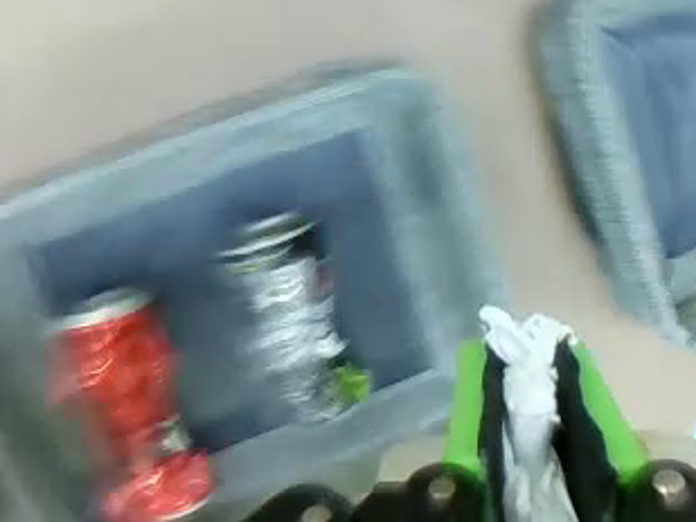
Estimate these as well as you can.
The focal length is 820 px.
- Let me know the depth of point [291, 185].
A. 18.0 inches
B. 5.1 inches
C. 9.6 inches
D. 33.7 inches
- A.
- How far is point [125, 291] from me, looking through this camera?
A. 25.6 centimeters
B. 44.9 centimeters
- B.
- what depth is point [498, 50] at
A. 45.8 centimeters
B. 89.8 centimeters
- A.
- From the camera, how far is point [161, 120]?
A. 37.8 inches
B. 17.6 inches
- B.
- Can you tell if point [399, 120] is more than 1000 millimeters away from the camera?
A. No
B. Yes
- A.
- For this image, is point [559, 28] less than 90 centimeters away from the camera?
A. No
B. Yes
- B.
